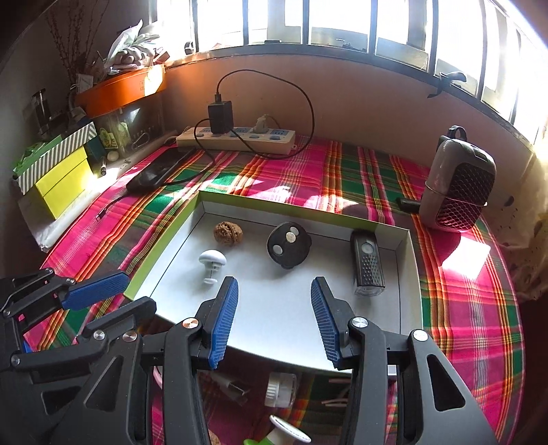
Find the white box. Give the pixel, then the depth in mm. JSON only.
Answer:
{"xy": [408, 260], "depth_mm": 176}

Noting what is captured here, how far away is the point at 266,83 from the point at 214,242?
38.4 cm

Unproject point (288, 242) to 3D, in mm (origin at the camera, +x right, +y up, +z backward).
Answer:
(15, -12, -196)

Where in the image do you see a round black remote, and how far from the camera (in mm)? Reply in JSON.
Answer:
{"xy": [288, 245], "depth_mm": 196}

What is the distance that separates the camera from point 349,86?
1.120 feet

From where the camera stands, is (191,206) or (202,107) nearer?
(191,206)

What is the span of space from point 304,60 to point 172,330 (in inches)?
19.03

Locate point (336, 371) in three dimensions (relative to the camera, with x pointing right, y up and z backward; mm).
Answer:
(41, -91, -108)

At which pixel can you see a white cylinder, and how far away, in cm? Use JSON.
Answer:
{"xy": [280, 389], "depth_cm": 10.5}

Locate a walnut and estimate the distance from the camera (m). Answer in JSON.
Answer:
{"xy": [228, 232], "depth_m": 0.202}

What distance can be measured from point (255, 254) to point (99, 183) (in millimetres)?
403

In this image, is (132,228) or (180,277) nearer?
(180,277)

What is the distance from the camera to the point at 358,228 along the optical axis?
0.206 meters

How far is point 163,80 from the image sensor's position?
0.383 m

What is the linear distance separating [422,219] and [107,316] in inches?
13.65

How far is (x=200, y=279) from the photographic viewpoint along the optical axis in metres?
0.191

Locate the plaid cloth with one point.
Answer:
(462, 308)

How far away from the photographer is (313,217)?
21.4 centimetres

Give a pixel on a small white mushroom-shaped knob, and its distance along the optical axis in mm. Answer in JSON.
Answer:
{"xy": [212, 260], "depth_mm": 181}

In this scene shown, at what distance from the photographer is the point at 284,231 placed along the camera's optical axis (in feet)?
0.659

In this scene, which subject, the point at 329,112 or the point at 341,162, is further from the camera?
the point at 329,112

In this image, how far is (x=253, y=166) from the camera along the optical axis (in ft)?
1.114

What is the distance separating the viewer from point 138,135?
16.89 inches
